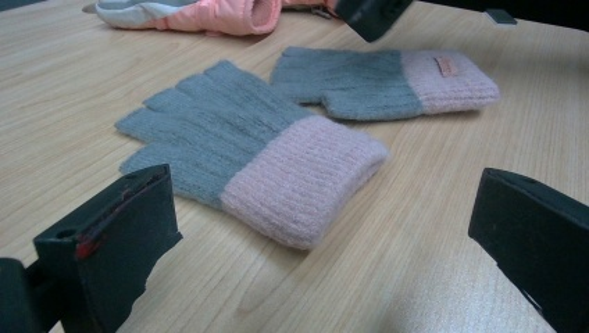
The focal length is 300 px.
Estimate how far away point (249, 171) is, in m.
0.151
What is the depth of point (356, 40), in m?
0.302
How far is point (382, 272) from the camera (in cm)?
12.9
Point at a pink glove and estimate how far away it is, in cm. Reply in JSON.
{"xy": [238, 17], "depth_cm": 27.4}
